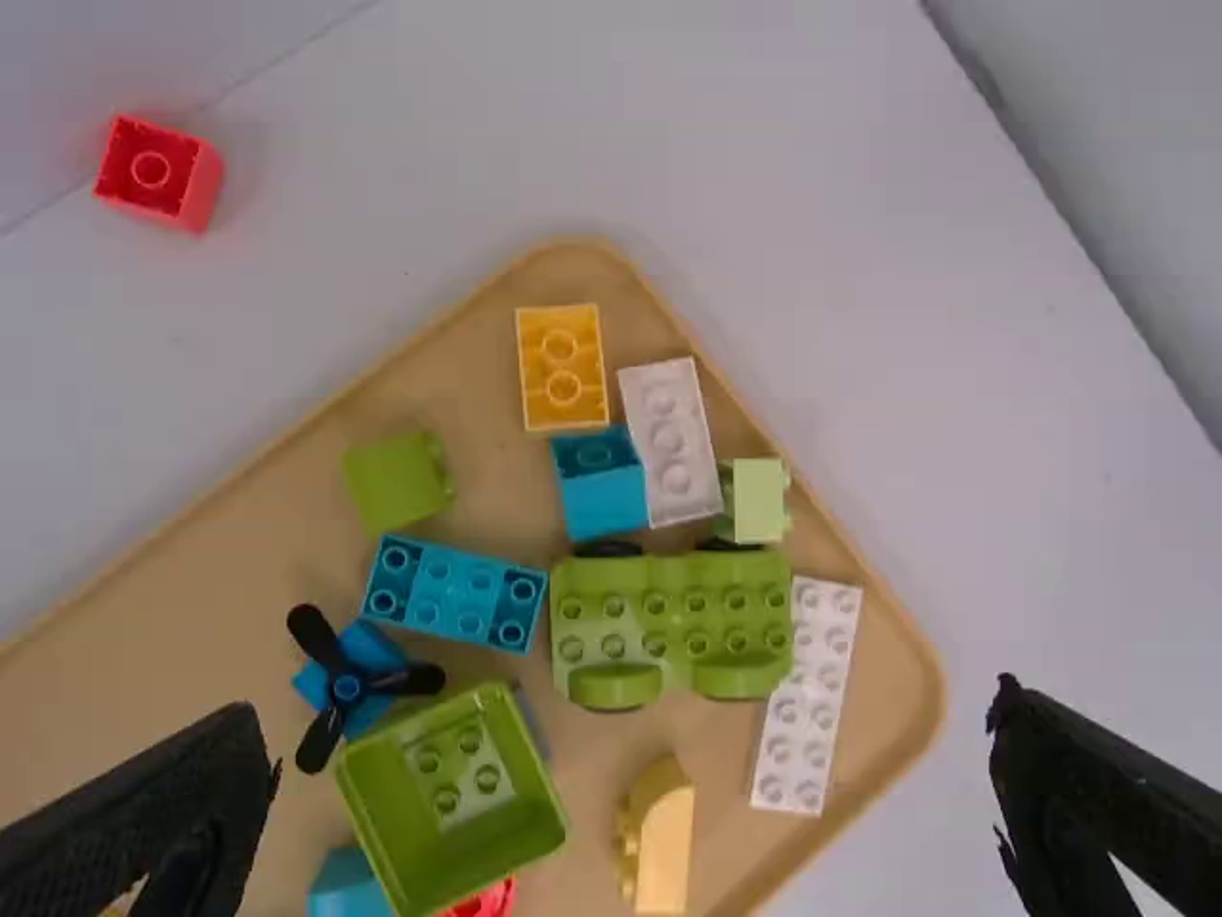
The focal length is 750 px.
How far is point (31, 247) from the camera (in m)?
0.29
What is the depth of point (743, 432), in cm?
31.9
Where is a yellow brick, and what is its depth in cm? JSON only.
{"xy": [560, 365], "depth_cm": 29.0}
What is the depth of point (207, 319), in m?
0.29
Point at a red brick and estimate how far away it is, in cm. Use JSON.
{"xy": [159, 172], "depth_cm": 28.0}
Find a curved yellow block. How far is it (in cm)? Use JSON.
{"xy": [661, 841], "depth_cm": 27.9}
